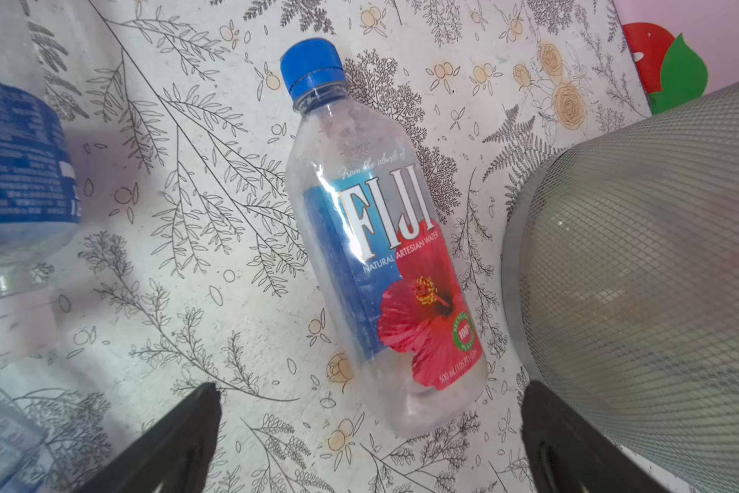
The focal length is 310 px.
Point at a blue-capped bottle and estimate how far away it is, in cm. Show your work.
Position in the image: (374, 240)
Endpoints: (306, 39), (436, 425)
Span in pixels = √((436 − 306)² + (425 − 39)²) = 407 px
True span ≈ 17.9 cm
Depth = focal length × true span ÷ span in pixels = 310 × 17.9 ÷ 407 = 13.6 cm
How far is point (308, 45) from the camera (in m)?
0.15
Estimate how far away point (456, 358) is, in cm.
14.1
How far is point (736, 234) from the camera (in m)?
0.12
